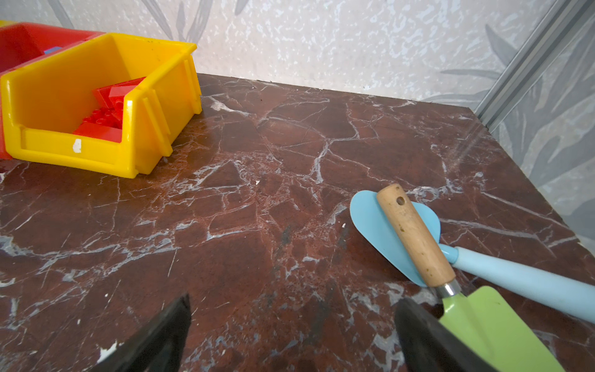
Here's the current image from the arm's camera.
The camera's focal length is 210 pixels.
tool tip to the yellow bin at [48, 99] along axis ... 6.6 in.
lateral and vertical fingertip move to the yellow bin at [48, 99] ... Left 9.5 in, up 2.6 in.
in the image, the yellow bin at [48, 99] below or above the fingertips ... Above.
